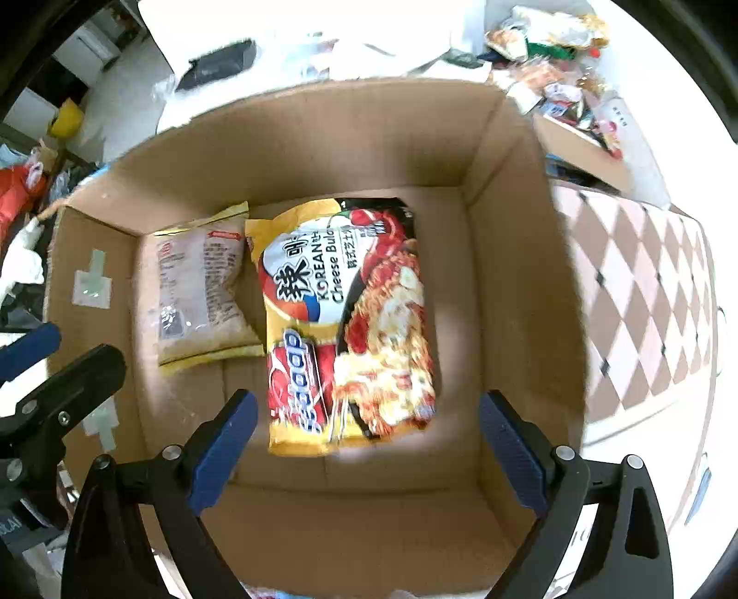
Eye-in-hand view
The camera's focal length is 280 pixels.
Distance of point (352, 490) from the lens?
18 cm
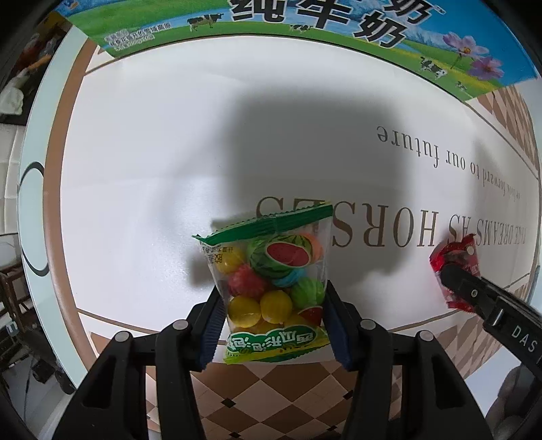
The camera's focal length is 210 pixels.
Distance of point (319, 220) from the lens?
10 cm
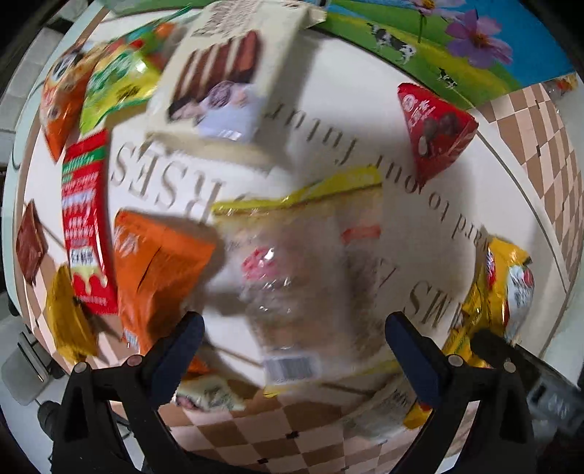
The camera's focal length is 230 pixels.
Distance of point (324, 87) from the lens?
9 cm
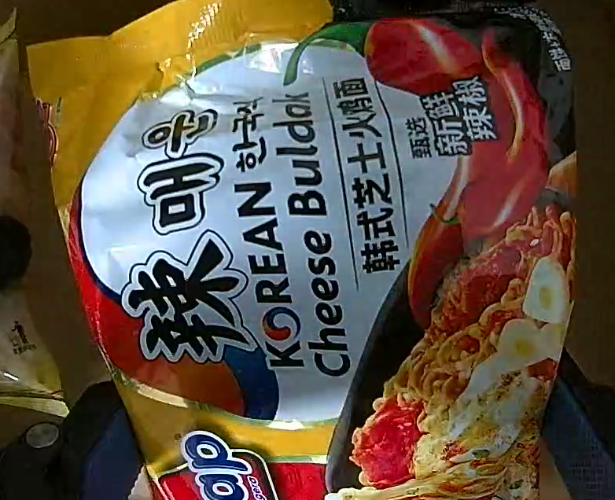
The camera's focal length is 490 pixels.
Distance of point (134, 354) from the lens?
9 cm
